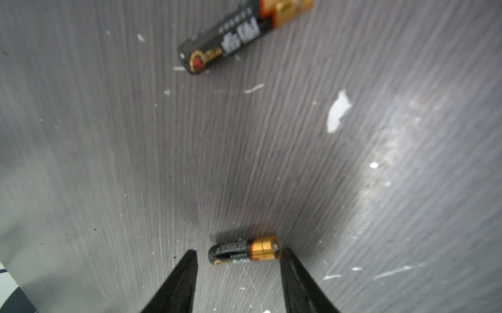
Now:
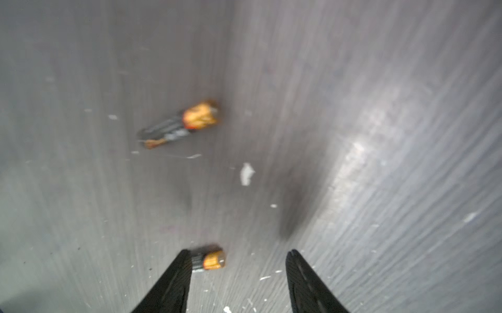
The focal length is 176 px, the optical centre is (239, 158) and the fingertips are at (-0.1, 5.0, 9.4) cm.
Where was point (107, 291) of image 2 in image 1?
[124, 280]
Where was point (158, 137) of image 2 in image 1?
[210, 45]
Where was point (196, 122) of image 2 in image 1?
[279, 2]
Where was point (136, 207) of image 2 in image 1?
[164, 175]
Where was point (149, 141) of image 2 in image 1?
[196, 53]
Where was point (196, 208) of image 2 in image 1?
[245, 174]
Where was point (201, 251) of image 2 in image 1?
[244, 236]
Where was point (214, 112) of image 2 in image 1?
out of view
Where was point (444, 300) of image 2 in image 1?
out of view
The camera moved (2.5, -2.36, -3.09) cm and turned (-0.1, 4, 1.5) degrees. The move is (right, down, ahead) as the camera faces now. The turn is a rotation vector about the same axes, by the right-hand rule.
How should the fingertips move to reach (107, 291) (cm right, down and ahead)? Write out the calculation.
Match in image 1: (124, 280)
Lens distortion: small
With the camera's turn undone = (124, 280) rotated by (0.1, -4, -1.5) degrees = (109, 289)
Shift in x = 109 - 107 = 2 px, too small to triangulate
Depth: about 21.4 cm
Right of the camera: about -16.1 cm
Down from the camera: about 15.3 cm
Offset = (right, down, depth) - fingertips = (-16.1, 15.3, 21.4) - (-0.1, 5.0, 9.4) = (-16.0, 10.3, 12.0) cm
Is that point where the fingertips would close? no
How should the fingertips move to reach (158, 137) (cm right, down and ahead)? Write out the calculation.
Match in image 1: (210, 45)
Lens distortion: small
With the camera's turn undone = (210, 45) rotated by (0.1, -4, -1.5) degrees = (194, 44)
Shift in y = 44 - 137 = -93 px
Pixels from centre = 44 - 158 = -114 px
Depth = (focal length * move down - pixels from centre * move ahead) / shift = (176 * (-2.36) - (-114) * (-3.09)) / (-93) = (-415.36 - 352.26) / (-93) = -767.62 / (-93) = 8.3 cm
Right of the camera = (x - centre x) * depth / focal length = (158 - 239) * 8.3 / 176 = -3.8 cm
Down from the camera = (y - centre y) * depth / focal length = (137 - 158) * 8.3 / 176 = -1.0 cm
Offset = (right, down, depth) - fingertips = (-3.8, -1.0, 8.3) - (-0.1, 5.0, 9.4) = (-3.7, -6.0, -1.1) cm
Is that point where the fingertips would close? no
